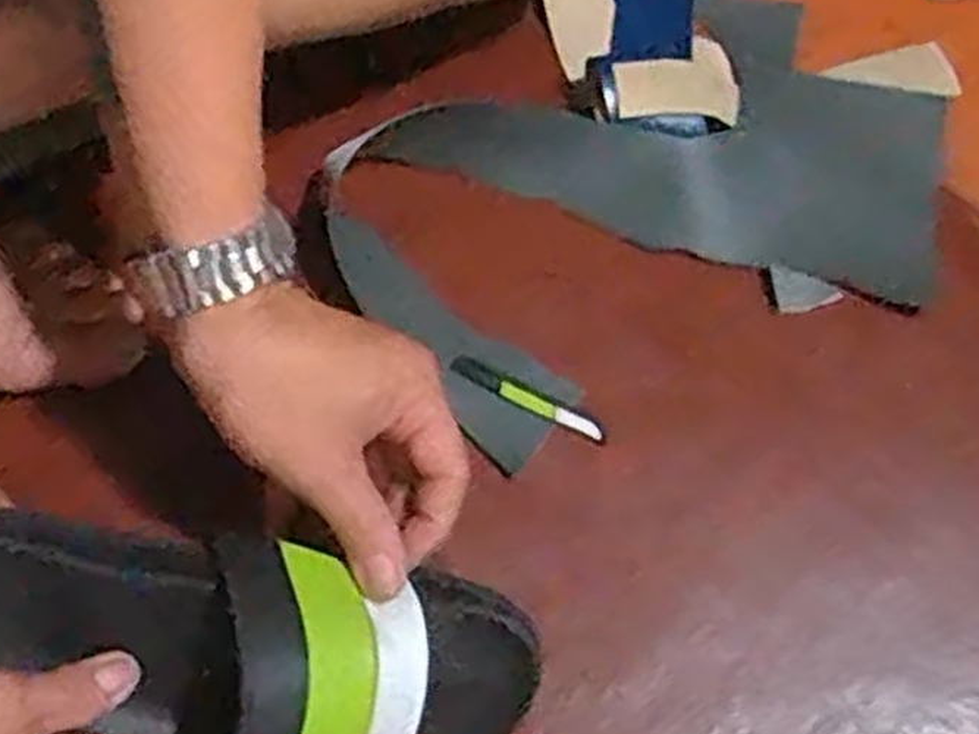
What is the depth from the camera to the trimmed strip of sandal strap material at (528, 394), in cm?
53.5
